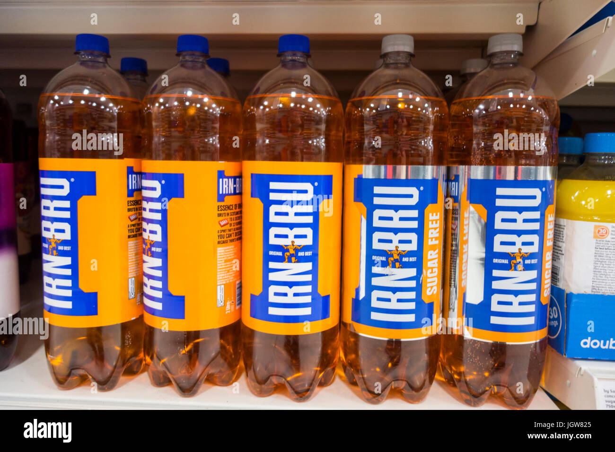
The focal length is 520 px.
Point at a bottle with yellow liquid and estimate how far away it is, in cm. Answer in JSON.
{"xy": [90, 221], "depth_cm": 47.5}
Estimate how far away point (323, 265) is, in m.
0.47
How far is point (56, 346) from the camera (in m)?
0.49
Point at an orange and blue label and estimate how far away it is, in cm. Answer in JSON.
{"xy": [291, 245], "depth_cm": 46.4}
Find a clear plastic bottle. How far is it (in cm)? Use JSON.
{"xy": [499, 230], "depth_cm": 45.9}
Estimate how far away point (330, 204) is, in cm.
47.1
